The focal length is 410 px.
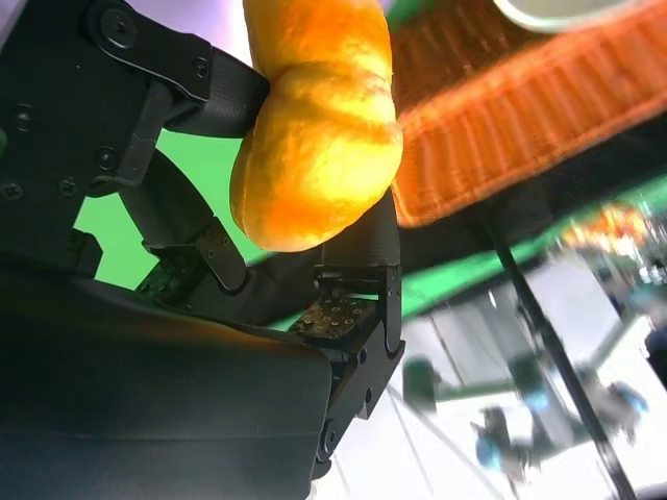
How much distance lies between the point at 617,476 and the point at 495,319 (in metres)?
0.821

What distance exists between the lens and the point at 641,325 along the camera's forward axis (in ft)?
4.446

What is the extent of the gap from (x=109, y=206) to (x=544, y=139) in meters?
0.362

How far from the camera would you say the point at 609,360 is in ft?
4.716

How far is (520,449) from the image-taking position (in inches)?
60.20

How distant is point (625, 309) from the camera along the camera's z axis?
1.380 meters

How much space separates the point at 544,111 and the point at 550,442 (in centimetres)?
157.7

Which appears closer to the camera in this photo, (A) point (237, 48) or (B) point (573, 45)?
(A) point (237, 48)

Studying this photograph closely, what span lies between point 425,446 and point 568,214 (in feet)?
3.770

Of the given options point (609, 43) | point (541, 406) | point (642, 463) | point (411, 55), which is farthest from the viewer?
point (642, 463)

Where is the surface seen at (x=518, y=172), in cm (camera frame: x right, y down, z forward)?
(16.0, -6.9, 36.1)

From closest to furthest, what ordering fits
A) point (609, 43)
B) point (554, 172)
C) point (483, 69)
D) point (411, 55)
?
1. point (483, 69)
2. point (411, 55)
3. point (609, 43)
4. point (554, 172)

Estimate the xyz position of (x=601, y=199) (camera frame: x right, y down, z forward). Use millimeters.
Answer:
(514, -98, 787)

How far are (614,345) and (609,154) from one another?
3.073ft

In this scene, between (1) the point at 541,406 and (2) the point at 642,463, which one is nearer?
(1) the point at 541,406

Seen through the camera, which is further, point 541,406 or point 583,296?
point 583,296

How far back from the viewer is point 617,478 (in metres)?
0.752

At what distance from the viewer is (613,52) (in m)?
0.351

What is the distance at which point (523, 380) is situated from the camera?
1.327m

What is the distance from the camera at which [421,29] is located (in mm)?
253

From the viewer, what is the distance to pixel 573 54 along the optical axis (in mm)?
354

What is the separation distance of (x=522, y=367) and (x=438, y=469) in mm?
541

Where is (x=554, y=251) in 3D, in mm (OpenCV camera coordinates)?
(529, 6, 991)
